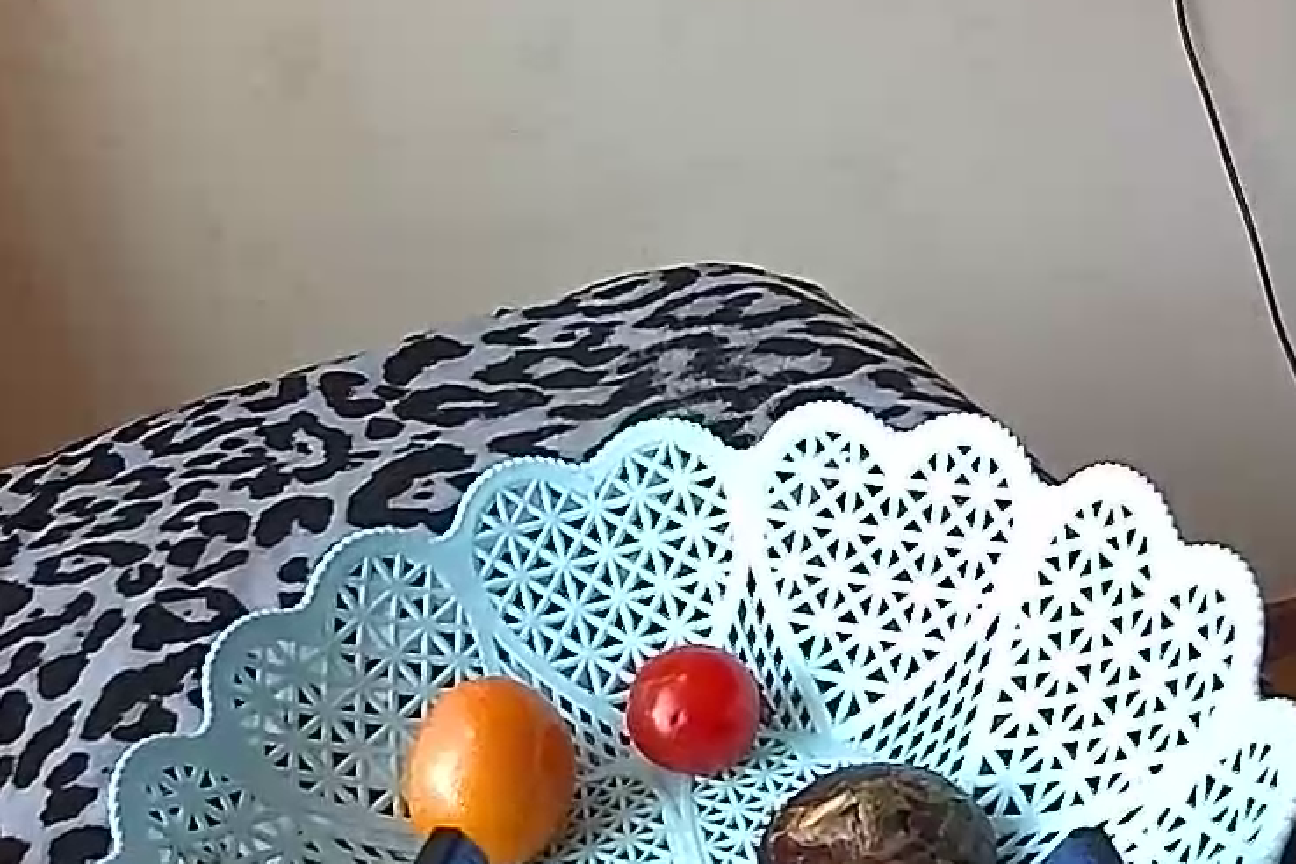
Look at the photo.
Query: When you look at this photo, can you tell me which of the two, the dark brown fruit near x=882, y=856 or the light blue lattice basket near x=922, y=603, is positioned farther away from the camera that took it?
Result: light blue lattice basket
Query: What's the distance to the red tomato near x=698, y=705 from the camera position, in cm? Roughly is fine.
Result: 23
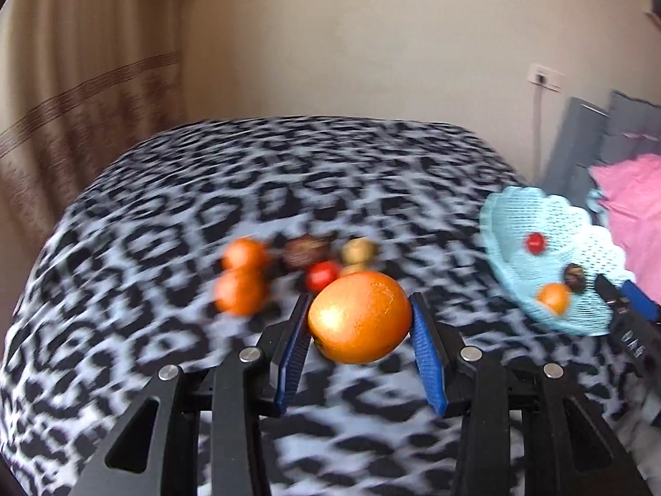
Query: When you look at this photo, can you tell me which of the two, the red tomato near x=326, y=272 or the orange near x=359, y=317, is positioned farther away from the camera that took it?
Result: red tomato
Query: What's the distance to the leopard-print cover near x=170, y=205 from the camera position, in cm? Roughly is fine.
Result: 30
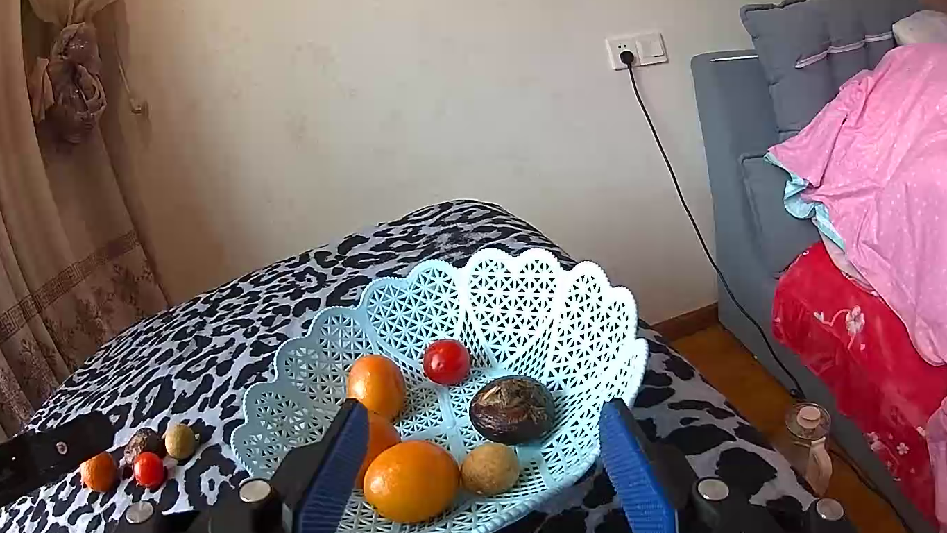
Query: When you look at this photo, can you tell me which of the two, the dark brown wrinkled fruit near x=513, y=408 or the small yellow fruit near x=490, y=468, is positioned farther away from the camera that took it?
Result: dark brown wrinkled fruit
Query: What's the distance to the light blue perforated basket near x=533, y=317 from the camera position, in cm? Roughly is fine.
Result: 27
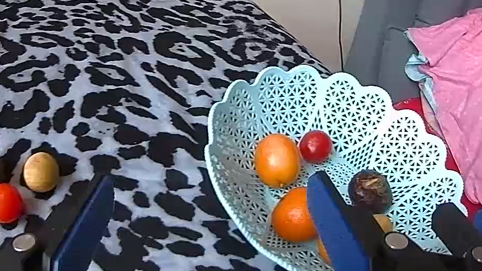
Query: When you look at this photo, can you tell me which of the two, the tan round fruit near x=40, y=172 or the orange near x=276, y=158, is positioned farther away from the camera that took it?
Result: orange
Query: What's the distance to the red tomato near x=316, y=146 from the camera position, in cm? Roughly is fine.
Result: 26
